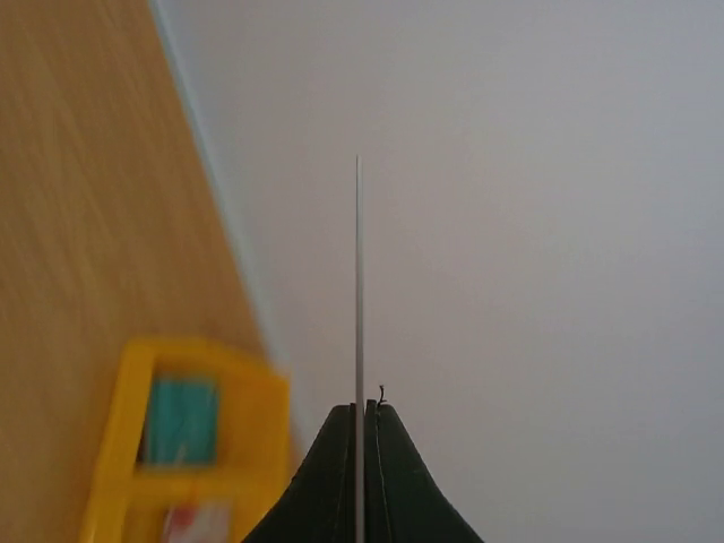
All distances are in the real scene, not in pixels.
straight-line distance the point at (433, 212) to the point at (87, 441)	401 mm
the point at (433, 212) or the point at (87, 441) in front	the point at (87, 441)
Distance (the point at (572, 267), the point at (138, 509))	475 mm
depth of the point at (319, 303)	598 mm
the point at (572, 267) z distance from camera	461 mm
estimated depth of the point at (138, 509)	388 mm
